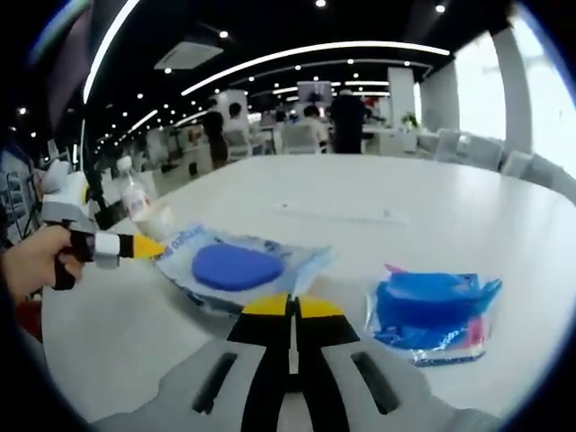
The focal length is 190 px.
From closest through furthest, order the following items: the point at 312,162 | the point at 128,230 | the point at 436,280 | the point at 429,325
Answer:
the point at 429,325
the point at 436,280
the point at 128,230
the point at 312,162

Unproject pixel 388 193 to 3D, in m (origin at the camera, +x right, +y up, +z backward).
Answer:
(0.218, 0.043, -0.396)

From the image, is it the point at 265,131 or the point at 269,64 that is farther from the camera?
the point at 269,64

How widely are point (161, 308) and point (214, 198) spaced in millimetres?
354

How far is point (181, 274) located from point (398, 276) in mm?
215

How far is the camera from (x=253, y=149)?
9.291 feet

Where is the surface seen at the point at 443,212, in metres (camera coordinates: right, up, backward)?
(0.294, -0.001, -0.288)

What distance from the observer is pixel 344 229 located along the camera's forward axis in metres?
0.288

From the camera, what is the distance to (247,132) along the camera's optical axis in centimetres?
262.3

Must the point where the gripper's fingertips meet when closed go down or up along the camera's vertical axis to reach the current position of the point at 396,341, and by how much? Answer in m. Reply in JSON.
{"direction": "down", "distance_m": 0.048}

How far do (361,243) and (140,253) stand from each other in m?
0.281

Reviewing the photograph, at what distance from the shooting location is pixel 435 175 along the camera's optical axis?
48.7cm

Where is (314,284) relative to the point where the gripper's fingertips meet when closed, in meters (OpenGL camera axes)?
(0.013, -0.024, -0.069)

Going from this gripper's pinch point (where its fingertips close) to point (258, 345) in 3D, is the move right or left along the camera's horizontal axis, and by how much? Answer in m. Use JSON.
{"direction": "left", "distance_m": 0.024}

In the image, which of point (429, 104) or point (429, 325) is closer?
point (429, 325)

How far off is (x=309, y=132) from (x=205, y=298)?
7.879 feet

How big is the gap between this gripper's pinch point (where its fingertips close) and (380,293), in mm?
59

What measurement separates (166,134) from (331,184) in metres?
5.373

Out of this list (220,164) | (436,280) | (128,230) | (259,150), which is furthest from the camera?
(220,164)

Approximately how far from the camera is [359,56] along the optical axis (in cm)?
338.5

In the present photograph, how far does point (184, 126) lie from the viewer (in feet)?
14.145

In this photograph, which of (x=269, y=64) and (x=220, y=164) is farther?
(x=269, y=64)

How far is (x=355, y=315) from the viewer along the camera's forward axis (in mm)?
154

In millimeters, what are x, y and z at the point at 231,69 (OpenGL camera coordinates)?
(-1436, 3366, -3426)

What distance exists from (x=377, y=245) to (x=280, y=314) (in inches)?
7.93

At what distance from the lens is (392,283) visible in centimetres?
13.3

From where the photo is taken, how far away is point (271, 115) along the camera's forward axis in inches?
127.02
